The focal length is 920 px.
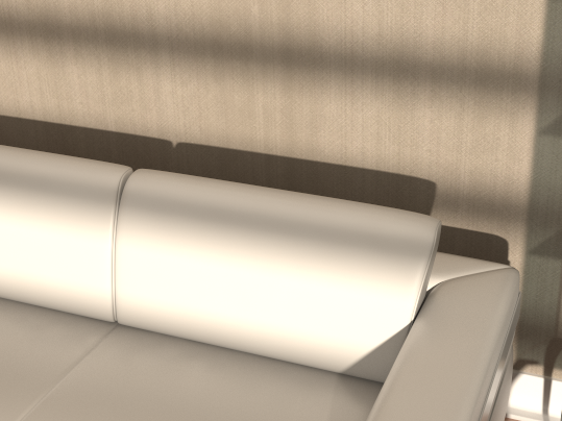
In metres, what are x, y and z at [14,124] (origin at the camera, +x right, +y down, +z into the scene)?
(-0.78, -0.25, 2.74)

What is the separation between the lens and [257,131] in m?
2.42

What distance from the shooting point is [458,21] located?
207 centimetres

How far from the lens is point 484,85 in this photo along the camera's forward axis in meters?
2.12

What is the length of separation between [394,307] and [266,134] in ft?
2.30

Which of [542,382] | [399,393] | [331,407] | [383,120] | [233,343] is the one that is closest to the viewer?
[399,393]

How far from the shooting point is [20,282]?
7.43 ft

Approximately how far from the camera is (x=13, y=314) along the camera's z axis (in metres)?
2.26

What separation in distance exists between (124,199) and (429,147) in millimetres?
738

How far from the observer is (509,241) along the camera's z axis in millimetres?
2272

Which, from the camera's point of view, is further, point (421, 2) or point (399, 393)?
point (421, 2)

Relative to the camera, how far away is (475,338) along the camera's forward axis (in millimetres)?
1795

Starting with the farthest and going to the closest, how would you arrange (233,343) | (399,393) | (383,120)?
(383,120)
(233,343)
(399,393)

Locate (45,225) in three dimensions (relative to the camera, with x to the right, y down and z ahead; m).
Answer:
(-0.55, 0.03, 2.19)

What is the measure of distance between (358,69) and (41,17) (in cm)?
91

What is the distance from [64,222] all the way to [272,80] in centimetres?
62

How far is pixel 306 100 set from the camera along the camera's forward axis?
232cm

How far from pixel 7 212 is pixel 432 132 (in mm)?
1029

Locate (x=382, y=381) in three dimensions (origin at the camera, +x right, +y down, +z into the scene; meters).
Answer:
(0.21, 0.36, 1.97)

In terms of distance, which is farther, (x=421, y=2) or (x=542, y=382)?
(x=542, y=382)

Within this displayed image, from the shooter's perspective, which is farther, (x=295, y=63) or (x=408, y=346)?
(x=295, y=63)

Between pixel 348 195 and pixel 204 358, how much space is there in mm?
595

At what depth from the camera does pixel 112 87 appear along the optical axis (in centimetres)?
254
